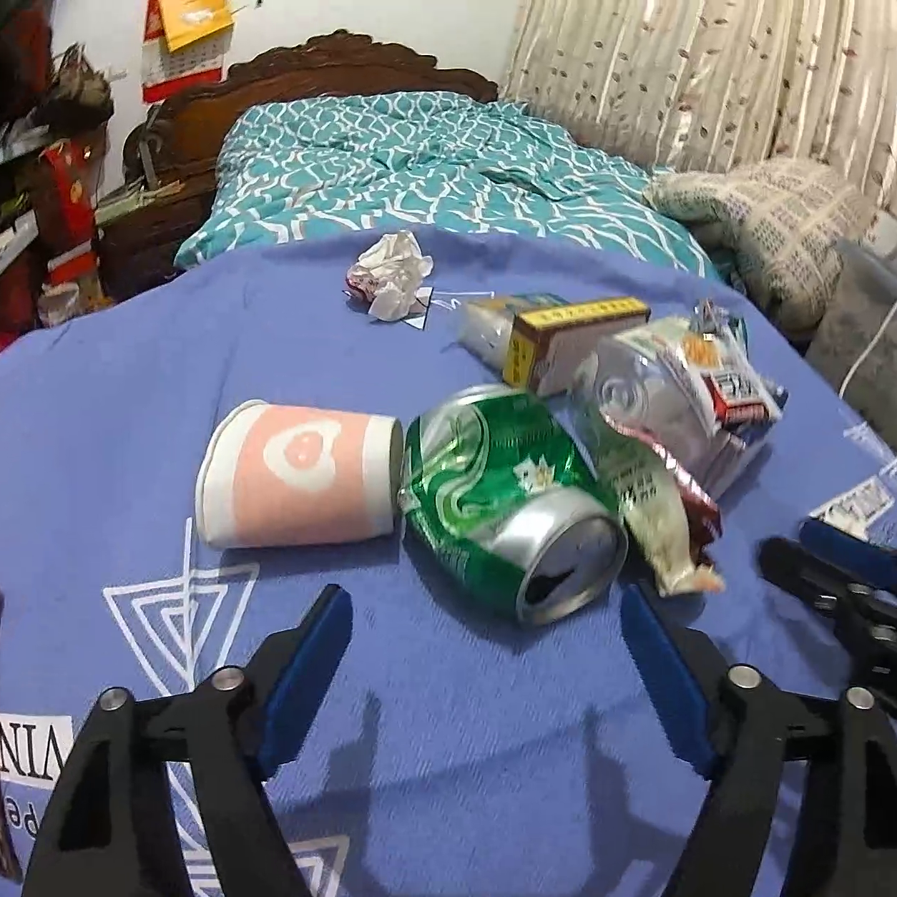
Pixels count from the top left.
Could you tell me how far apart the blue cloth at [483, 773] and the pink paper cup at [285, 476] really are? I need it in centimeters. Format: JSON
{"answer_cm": 13.8}
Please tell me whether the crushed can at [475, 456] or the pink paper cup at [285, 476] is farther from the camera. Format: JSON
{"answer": "crushed can"}
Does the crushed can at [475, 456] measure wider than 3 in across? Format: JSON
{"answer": true}
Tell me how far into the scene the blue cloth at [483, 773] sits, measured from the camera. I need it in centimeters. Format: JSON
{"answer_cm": 13.7}
